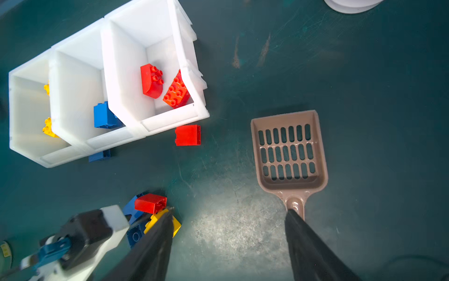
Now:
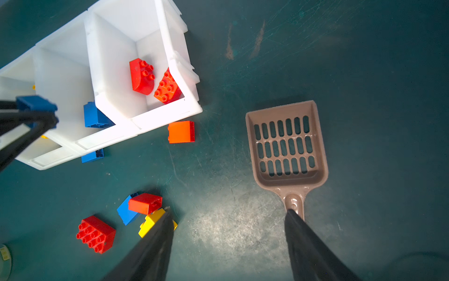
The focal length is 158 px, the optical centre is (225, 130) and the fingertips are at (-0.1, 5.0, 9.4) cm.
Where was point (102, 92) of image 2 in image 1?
[116, 95]
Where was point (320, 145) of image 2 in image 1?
[320, 152]
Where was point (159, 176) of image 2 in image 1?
[165, 177]
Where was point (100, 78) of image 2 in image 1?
[114, 82]
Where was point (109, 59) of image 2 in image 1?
[123, 64]
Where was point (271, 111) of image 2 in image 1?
[275, 118]
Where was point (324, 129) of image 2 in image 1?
[325, 137]
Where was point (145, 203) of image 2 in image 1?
[150, 203]
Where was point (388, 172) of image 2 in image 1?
[384, 179]
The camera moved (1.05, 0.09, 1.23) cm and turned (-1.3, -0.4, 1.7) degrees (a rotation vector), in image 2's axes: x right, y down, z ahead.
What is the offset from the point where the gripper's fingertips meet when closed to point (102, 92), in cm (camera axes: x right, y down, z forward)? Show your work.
Match in image 1: (116, 95)
Lens distortion: small
With the camera's turn undone = (116, 95) rotated by (1.3, 0.4, -1.7) degrees = (116, 95)
Shift in x = 116 - 102 = 14 px
Pixels from centre = 116 - 225 = -109 px
Depth = (focal length * move right - pixels from centre * move ahead) / shift = (158 * 1.05 - (-109) * 1.23) / 14 = (165.9 - (-134.07)) / 14 = 299.97 / 14 = 21.4 cm
Right of the camera: about -16.7 cm
Down from the camera: about -4.8 cm
Offset = (right, down, depth) - fingertips = (-16.7, -4.8, 21.4) - (-0.1, 5.0, 9.4) = (-16.6, -9.8, 12.0) cm
If I closed now, would that point be between the fingertips? no
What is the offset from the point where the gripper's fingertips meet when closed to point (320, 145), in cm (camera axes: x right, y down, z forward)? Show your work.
Match in image 1: (320, 152)
Lens distortion: small
With the camera's turn undone = (320, 152) rotated by (1.3, 0.4, -1.7) degrees = (322, 146)
Shift in x = 322 - 320 = 2 px, too small to triangulate
Depth by eye: about 19.4 cm
Right of the camera = (x - centre x) * depth / focal length = (320 - 225) * 19.4 / 158 = 11.7 cm
Down from the camera = (y - centre y) * depth / focal length = (145 - 130) * 19.4 / 158 = 1.8 cm
Offset = (right, down, depth) - fingertips = (11.7, 1.8, 19.4) - (-0.1, 5.0, 9.4) = (11.8, -3.2, 10.0) cm
If I closed now, would that point be between the fingertips? no
